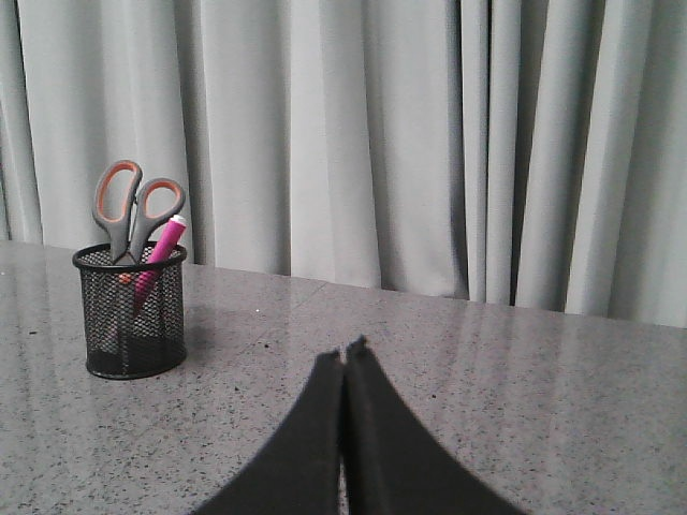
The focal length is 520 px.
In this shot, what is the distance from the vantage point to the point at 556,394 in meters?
0.432

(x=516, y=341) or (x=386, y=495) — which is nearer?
(x=386, y=495)

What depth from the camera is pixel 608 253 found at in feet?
2.063

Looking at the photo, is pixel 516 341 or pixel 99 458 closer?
pixel 99 458

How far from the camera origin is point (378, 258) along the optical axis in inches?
28.42

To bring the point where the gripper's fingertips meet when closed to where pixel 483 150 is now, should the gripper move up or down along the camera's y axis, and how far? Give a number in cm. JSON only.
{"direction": "up", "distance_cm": 14.9}

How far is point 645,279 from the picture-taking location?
2.082 ft

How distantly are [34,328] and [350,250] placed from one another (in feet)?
1.211

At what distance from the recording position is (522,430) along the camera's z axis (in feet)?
1.242

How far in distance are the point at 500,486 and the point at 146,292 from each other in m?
0.300

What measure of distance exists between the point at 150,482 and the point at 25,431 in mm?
112

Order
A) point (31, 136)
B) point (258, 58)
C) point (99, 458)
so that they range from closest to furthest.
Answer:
1. point (99, 458)
2. point (258, 58)
3. point (31, 136)

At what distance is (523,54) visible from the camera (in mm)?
619

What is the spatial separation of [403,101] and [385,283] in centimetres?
24.9

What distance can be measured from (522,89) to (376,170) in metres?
0.203

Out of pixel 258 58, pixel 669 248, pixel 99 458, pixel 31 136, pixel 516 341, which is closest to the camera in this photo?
pixel 99 458

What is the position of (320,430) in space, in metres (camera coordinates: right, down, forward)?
(-0.004, 0.028, 0.080)

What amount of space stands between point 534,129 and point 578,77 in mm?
72

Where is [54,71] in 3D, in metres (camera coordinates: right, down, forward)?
(-0.426, -0.254, 0.770)

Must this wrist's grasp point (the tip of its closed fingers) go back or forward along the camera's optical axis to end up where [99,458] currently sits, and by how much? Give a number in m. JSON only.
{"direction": "forward", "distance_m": 0.211}

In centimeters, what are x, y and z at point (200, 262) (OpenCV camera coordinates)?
(-22.6, 2.5, 80.9)

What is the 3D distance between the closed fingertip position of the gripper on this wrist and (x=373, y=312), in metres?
0.488

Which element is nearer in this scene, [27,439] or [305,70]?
[27,439]

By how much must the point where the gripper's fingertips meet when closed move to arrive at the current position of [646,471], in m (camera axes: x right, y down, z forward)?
(0.190, 0.112, 0.220)

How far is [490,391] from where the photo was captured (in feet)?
1.419

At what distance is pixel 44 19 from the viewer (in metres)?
0.754

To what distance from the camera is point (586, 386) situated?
0.446 metres
